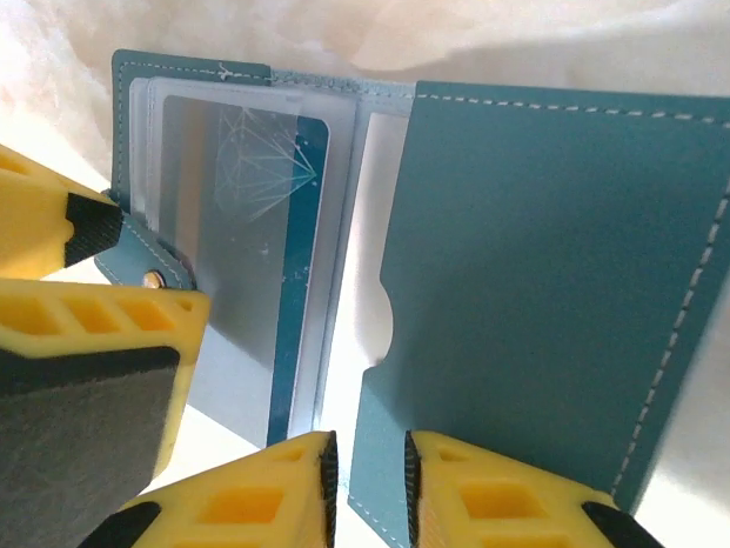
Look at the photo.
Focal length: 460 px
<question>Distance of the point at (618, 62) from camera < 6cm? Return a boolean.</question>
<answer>False</answer>
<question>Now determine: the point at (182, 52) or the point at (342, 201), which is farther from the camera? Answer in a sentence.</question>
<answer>The point at (182, 52) lies farther out.</answer>
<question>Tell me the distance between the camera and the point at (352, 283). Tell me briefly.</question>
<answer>Roughly 11.0cm.</answer>
